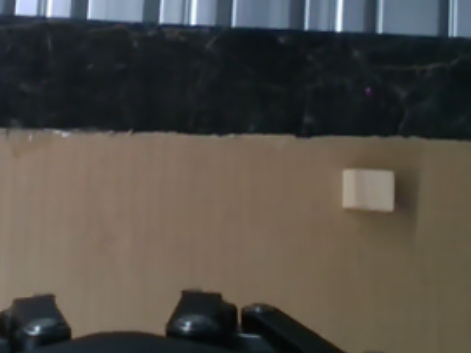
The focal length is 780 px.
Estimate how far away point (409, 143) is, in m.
0.414
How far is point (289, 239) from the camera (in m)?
0.406
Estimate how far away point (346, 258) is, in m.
0.405
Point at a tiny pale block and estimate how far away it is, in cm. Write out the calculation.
Position in the image: (367, 183)
Edges: (343, 190), (393, 190)
Size in the image = 393 - 343 = 50 px
Physical size: about 2.4 cm
Distance = focal length * physical size / size in the image = 780 * 2.4 / 50 = 37.4 cm
